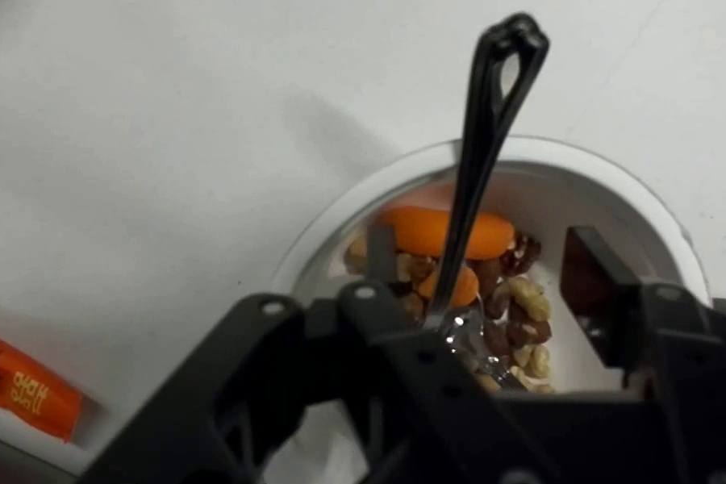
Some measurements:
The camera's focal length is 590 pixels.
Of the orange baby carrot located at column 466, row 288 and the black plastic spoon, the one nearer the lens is the black plastic spoon.
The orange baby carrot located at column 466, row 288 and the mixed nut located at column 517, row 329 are 35mm apart.
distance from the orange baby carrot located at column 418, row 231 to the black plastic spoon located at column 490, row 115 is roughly 61mm
